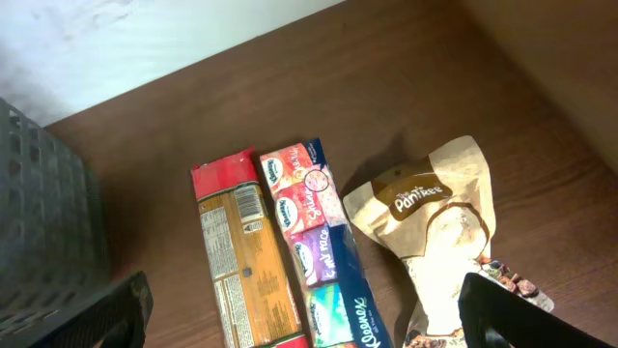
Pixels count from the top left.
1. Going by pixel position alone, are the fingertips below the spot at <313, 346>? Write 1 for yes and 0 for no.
0
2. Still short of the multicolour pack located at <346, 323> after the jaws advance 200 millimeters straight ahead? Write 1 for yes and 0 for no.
0
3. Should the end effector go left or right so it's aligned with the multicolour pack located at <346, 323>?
right
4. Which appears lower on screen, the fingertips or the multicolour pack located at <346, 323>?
the multicolour pack located at <346, 323>
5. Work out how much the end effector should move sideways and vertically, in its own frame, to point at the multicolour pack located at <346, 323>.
right 35 millimeters; down 167 millimeters
